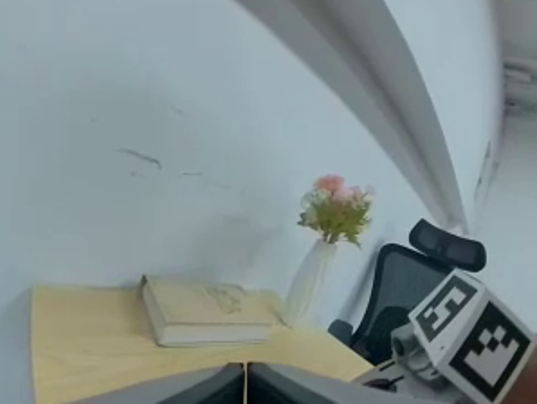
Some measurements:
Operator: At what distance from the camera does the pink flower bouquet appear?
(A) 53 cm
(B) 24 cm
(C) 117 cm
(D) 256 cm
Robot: (A)
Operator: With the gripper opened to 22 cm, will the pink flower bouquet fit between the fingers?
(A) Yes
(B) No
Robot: (A)
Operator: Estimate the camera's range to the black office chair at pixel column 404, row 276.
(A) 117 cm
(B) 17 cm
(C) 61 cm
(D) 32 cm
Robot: (A)
